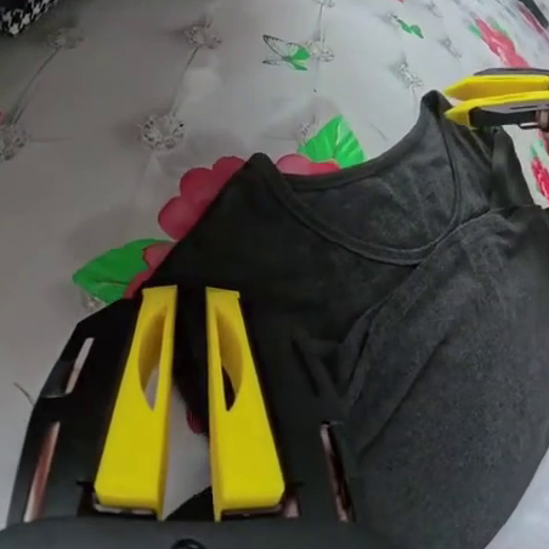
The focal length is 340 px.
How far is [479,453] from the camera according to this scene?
0.261 metres

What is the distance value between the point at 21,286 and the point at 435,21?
2.282 feet

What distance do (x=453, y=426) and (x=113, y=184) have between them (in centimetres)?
32.9

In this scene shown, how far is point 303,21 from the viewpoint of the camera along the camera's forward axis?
0.332 metres

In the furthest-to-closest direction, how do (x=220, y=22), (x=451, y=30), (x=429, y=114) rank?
(x=451, y=30) > (x=429, y=114) > (x=220, y=22)

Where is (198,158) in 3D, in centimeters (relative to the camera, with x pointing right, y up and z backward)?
(-5.4, 8.6, -24.0)

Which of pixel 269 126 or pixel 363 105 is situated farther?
pixel 363 105

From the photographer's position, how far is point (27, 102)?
201mm

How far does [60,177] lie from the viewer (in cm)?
20.0

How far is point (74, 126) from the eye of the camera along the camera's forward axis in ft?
0.694

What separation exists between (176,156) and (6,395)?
20.2 centimetres

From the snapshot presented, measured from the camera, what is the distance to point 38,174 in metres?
0.194

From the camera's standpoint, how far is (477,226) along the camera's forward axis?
32.0 centimetres

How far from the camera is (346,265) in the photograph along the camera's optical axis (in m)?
0.253

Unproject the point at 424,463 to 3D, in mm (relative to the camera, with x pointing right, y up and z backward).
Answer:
(127, -146, -240)

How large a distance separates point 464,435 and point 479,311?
0.110 m

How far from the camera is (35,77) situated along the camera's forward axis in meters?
0.208

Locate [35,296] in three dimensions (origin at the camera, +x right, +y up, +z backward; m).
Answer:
(-0.148, -0.013, -0.178)

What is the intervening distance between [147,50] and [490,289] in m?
0.384

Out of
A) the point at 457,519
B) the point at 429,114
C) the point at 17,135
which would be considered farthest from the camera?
the point at 429,114

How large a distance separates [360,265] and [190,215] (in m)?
0.130

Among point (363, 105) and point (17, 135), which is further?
point (363, 105)

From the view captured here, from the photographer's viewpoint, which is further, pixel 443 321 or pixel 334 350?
pixel 443 321
